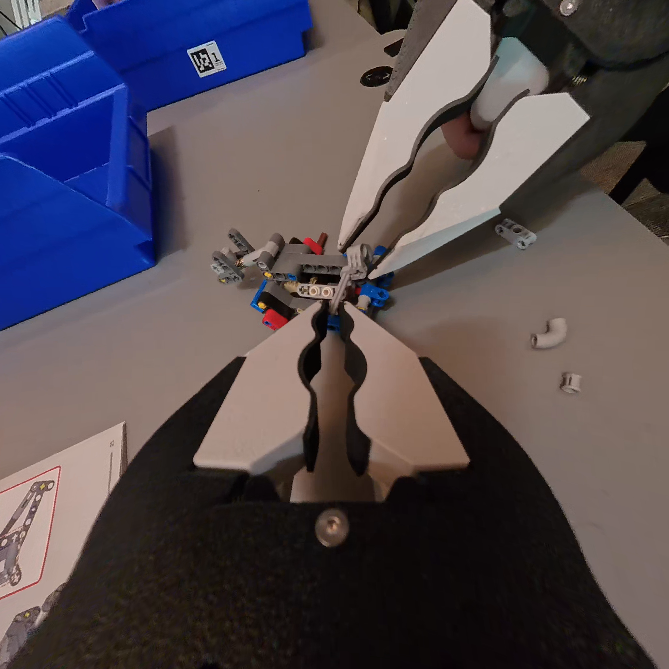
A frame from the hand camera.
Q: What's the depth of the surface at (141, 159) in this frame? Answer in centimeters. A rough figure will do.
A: Maybe 25 cm.
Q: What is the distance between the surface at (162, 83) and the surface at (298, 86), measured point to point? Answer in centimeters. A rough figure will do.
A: Approximately 23 cm.
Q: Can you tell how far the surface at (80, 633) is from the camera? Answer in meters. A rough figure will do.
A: 0.04 m, roughly.
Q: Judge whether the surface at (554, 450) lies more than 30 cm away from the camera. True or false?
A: False.
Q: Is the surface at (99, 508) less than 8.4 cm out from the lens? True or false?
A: False.
